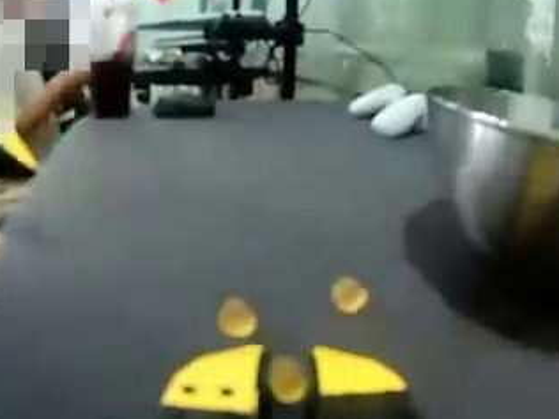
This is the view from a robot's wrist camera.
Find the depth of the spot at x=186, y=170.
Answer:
32 centimeters
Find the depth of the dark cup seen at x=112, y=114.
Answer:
53 centimeters
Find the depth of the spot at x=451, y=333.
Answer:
14 centimeters
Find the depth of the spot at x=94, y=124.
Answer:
50 centimeters
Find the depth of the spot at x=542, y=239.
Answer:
12 centimeters
